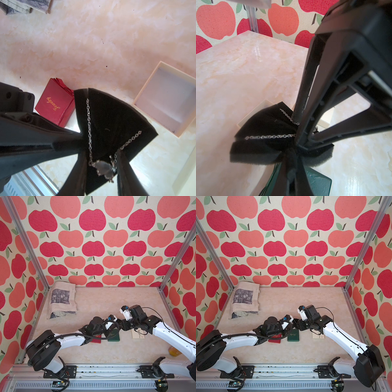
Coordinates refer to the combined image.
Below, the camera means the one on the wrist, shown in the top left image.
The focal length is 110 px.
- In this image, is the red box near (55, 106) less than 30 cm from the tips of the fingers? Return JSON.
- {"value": true}
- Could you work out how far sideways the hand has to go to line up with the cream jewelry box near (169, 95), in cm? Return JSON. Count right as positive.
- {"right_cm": 12.5}
